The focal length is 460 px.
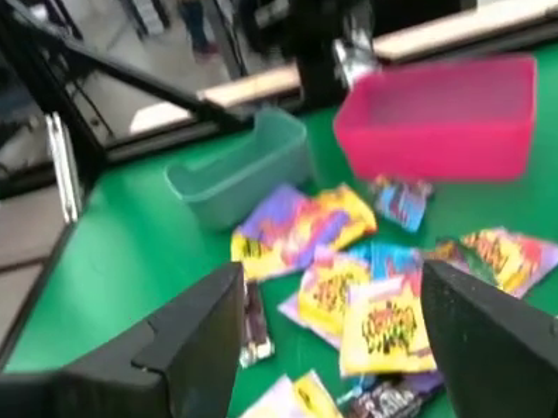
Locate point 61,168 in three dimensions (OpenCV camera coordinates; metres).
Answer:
(-0.306, -0.057, 0.650)

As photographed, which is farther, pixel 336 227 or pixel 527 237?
pixel 336 227

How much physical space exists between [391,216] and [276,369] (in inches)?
7.20

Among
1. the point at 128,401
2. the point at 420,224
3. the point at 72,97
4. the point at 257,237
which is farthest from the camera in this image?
the point at 72,97

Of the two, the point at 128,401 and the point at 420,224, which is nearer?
the point at 128,401

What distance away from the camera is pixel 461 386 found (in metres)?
0.09

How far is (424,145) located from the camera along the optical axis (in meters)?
0.45

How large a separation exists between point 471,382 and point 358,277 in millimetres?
291

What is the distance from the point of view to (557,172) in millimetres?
417

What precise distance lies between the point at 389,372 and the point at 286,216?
0.733ft

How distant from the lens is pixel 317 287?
375mm

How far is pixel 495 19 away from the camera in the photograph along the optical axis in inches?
26.90

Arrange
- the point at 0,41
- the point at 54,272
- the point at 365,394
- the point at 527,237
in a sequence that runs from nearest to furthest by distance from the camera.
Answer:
the point at 365,394, the point at 527,237, the point at 54,272, the point at 0,41

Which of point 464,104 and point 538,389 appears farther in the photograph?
point 464,104

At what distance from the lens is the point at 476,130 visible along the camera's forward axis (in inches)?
16.26

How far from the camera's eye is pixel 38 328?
485 mm

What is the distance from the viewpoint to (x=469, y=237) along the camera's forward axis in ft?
1.22

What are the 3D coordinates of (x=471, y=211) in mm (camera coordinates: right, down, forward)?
(174, 3, 414)

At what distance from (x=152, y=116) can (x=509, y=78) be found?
1.959ft

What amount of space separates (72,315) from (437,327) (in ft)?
1.53

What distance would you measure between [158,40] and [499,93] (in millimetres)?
3125

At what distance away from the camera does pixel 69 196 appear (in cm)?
63.8

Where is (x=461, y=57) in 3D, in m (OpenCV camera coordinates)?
(0.259, -0.216, 0.647)
